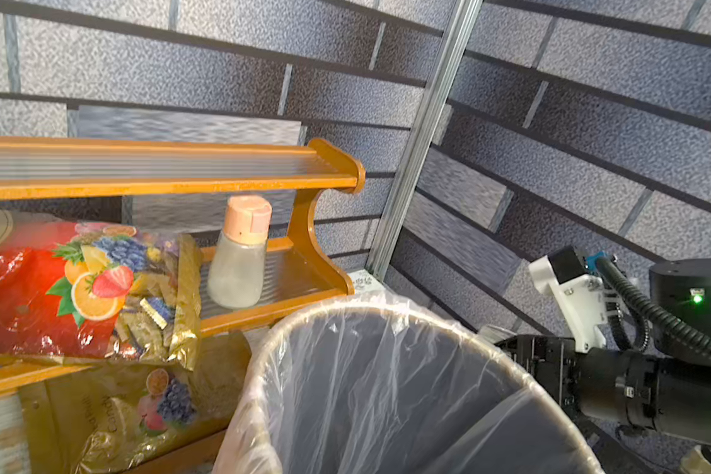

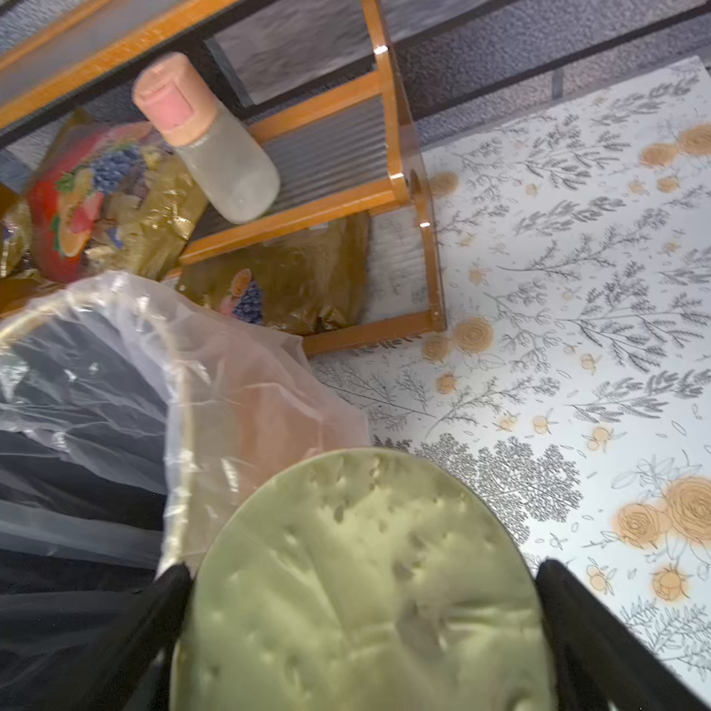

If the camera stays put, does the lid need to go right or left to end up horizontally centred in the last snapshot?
right
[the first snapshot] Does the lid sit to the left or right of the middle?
left
